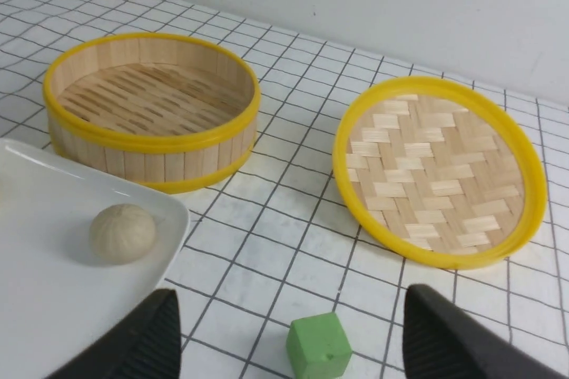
Query: Let's figure out how wide the beige bun is. Round it.
Result: 5 cm
Query: How far is the cube from me, looking through this camera? Round it.
Result: 33 cm
